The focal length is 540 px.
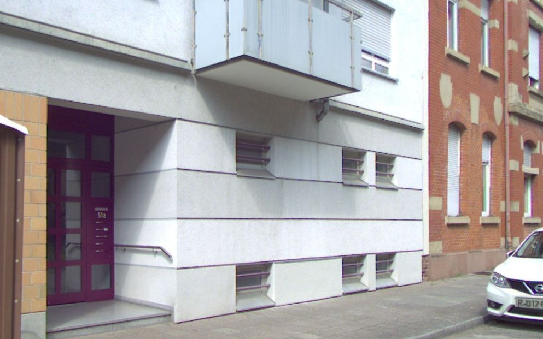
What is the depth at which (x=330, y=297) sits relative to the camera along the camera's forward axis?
1019 centimetres

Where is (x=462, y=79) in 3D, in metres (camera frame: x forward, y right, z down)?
(15.22, 4.83, -2.18)

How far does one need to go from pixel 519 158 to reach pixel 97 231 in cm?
1383

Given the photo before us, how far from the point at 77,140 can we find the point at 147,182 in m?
2.29

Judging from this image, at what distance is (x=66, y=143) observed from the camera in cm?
972

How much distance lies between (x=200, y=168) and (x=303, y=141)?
103 inches

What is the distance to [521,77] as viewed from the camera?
18.3 m

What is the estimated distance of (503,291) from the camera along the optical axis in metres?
8.58

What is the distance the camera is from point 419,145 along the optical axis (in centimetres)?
1334

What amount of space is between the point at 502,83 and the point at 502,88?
21cm

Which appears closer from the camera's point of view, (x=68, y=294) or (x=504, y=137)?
(x=68, y=294)

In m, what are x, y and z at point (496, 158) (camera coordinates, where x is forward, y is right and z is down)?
(17.24, 6.46, -0.26)

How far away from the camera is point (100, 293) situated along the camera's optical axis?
8.16 m

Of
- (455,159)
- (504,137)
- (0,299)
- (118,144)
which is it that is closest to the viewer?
(0,299)

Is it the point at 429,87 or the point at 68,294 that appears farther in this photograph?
the point at 429,87

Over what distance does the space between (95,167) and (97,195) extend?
2.89ft

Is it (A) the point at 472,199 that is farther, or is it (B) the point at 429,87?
(A) the point at 472,199

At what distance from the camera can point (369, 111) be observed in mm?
11560

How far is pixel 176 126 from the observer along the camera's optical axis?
302 inches

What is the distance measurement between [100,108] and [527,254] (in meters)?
6.96

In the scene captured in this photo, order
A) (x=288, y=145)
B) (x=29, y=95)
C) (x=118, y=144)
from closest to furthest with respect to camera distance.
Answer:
(x=29, y=95), (x=118, y=144), (x=288, y=145)

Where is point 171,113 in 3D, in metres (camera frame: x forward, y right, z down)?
(7.56, -1.41, -0.76)

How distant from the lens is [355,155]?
11511 millimetres
